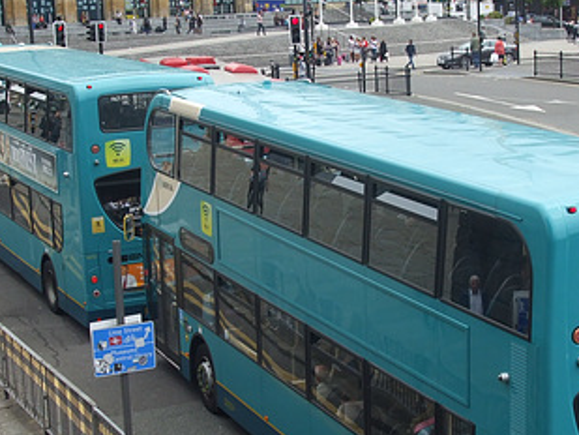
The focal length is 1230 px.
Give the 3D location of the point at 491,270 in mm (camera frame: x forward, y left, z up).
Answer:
(9153, -1509, -398)

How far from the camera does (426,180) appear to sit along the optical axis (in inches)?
402

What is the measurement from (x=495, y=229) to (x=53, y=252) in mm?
12715

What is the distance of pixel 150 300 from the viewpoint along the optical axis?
18.2 meters

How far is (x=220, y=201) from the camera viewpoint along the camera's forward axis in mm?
14930

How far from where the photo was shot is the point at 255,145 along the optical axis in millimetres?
13940

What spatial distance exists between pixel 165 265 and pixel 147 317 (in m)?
1.87

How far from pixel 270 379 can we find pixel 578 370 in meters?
5.76

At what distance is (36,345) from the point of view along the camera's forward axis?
19.3 meters

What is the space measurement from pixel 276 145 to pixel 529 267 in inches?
205

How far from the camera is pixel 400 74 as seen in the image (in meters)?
57.7

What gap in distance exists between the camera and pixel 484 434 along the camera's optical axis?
30.4 feet

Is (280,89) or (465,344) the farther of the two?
(280,89)

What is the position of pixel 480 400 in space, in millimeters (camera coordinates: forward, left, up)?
(9285, -1451, -1386)

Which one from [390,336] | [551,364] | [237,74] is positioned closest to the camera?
[551,364]

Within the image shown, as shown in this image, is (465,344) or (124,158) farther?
(124,158)

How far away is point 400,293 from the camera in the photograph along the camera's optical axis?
10521mm

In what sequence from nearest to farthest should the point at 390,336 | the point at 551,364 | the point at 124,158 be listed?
the point at 551,364, the point at 390,336, the point at 124,158

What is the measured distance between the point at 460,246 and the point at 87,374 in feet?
31.6

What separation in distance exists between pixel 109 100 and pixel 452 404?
10.6 meters

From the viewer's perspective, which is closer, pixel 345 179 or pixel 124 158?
pixel 345 179

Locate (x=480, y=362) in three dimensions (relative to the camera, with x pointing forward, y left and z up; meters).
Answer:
(9.26, -1.45, -1.10)

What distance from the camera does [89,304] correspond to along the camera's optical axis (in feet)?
62.9
